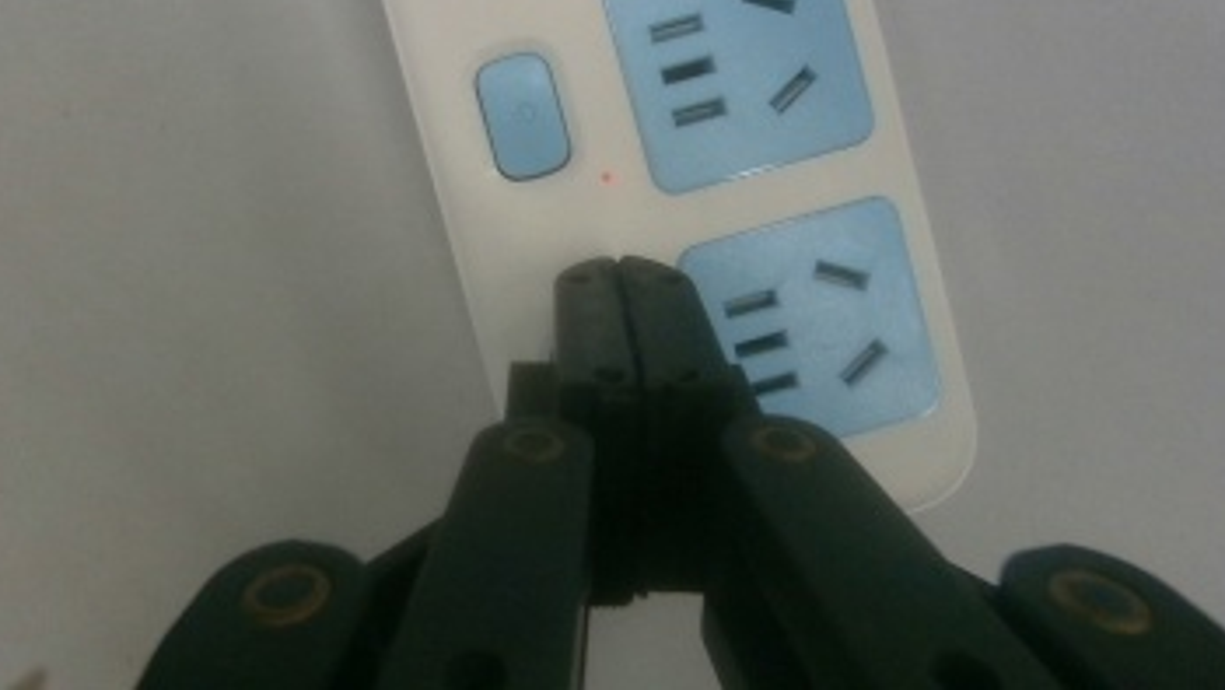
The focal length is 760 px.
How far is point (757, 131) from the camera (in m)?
0.112
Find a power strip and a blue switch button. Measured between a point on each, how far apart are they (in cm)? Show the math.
Power strip: at (628, 5), depth ≈ 11.1 cm
Blue switch button: at (516, 96), depth ≈ 11.2 cm
Offset in the image plane ≈ 2.1 cm
Depth offset = 11.2 − 11.1 = 0.1 cm
Total distance = √(offset in the image plane² + depth offset²) = √(2.1² + 0.1²) = 2.1 cm
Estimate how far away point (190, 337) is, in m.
0.142
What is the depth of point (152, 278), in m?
0.142
